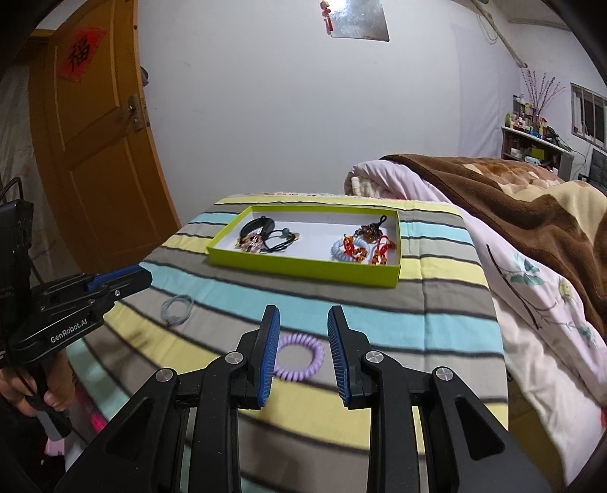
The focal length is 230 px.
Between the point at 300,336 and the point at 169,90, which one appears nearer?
the point at 300,336

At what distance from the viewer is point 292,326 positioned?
246 mm

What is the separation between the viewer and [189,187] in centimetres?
129.2

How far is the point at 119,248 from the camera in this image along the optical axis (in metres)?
1.101

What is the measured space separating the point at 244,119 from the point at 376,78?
846 mm

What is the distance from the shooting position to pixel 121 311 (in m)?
0.282

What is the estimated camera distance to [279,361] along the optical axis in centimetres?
21.0

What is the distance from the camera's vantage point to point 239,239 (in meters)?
0.403

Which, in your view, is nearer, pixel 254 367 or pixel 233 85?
pixel 254 367

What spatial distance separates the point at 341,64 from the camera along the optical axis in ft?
3.322

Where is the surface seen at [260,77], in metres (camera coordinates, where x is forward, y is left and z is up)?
(1.002, 0.232, 0.975)

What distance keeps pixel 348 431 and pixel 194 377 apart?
14.5 cm

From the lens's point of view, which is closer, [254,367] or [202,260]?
[254,367]

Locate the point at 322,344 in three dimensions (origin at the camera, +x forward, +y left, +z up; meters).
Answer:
(0.221, -0.020, -0.090)

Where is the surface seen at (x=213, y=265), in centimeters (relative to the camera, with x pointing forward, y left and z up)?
(35.3, 14.1, -1.7)

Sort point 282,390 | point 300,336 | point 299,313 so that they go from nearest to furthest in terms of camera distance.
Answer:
point 282,390, point 300,336, point 299,313

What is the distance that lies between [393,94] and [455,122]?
597 mm

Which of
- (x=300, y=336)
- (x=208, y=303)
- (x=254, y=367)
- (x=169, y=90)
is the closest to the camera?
(x=254, y=367)

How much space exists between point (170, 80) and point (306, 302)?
1.421m

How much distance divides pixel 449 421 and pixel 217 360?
7.9 centimetres

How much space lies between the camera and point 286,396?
0.179m

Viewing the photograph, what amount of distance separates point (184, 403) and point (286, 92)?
4.597ft

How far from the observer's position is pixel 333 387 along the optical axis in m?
0.183
